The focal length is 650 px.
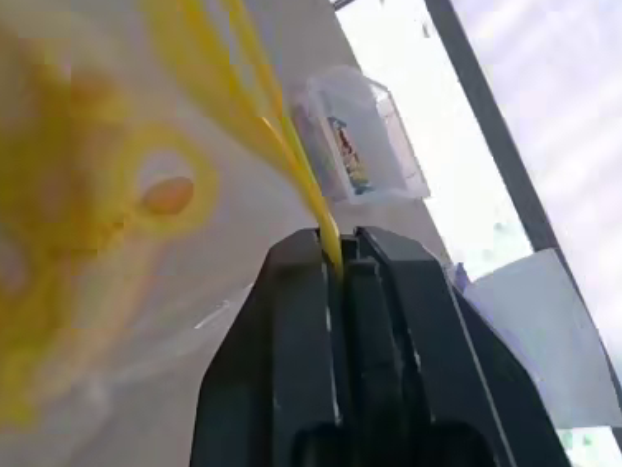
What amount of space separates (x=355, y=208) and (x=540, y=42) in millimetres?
491

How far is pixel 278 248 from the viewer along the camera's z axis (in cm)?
8.5

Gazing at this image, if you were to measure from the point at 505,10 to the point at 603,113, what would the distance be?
0.589ft

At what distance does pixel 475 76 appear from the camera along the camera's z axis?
852 mm

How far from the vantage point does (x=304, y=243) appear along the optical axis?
3.42 inches

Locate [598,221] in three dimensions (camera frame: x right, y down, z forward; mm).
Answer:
(349, -15, 807)

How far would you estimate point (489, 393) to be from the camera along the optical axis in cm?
6.5

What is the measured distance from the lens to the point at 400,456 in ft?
0.21

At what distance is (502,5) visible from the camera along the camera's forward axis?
2.754 feet

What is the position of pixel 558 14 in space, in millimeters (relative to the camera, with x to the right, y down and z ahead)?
(311, -276, 816)

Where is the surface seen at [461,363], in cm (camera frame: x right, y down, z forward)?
(1.5, 1.3, 6.6)

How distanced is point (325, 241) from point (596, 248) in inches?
31.40

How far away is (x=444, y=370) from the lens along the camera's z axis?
0.214 ft

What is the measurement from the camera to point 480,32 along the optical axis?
0.85m

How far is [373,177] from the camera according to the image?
48.6cm
